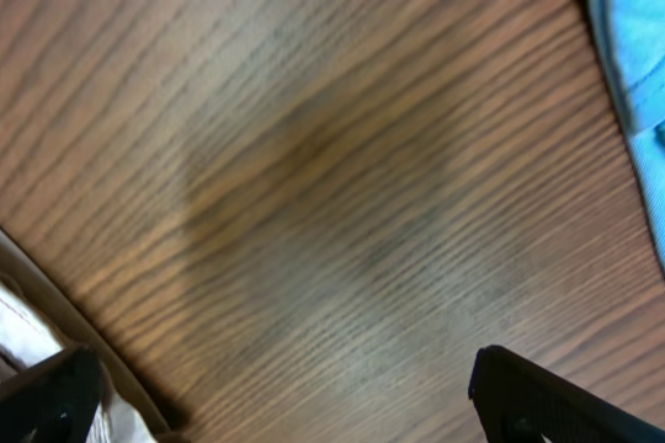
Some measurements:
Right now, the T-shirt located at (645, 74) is 15.8 cm from the gripper tips.
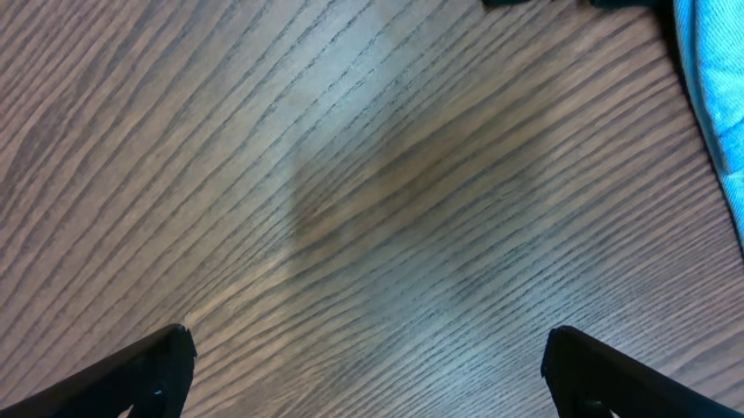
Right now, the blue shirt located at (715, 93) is 15.9 cm from the gripper tips.
